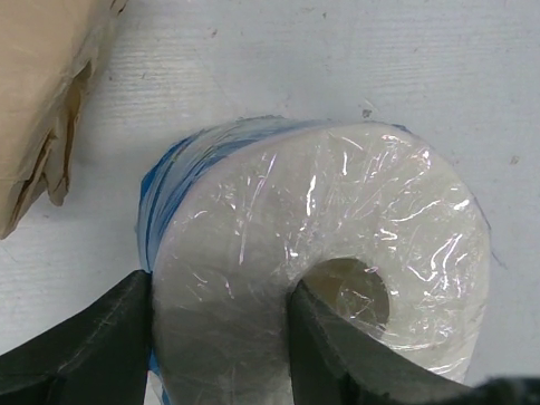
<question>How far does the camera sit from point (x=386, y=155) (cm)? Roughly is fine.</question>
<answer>About 14 cm.</answer>
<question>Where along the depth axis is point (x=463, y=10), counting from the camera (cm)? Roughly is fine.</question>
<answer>About 26 cm.</answer>
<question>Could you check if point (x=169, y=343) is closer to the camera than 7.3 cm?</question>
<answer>No.</answer>
